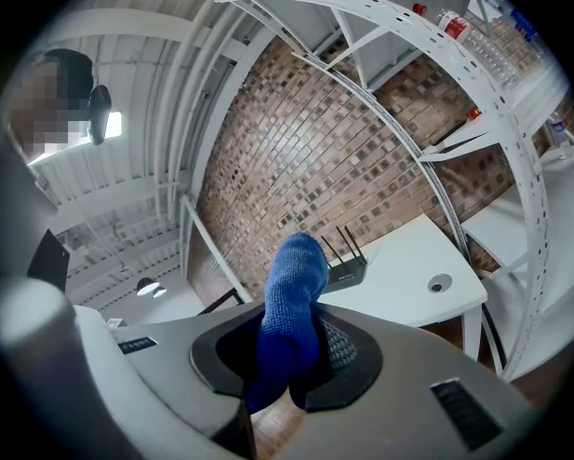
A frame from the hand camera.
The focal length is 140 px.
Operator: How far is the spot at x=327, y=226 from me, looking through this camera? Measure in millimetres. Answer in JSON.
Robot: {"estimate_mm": 938}
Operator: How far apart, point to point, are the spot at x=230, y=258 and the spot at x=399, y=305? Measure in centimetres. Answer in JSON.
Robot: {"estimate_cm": 204.6}
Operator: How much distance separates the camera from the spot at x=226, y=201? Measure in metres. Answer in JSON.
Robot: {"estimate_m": 1.529}
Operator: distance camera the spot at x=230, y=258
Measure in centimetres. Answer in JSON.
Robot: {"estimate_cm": 197.5}
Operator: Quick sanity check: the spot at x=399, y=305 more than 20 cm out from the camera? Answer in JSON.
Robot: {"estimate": true}
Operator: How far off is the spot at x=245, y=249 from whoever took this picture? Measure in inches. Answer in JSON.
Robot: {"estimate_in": 64.2}
